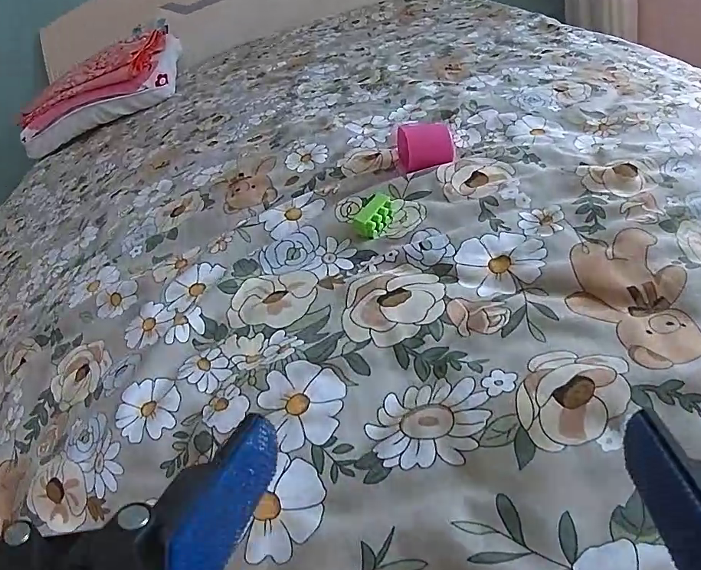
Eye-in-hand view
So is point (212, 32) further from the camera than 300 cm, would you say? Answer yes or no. no
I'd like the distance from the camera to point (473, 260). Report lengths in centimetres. about 39.8 cm
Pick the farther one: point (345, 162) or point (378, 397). point (345, 162)
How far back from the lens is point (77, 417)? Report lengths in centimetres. about 37.5 cm
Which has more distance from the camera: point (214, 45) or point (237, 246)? point (214, 45)
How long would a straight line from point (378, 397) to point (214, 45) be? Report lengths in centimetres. about 180.4 cm
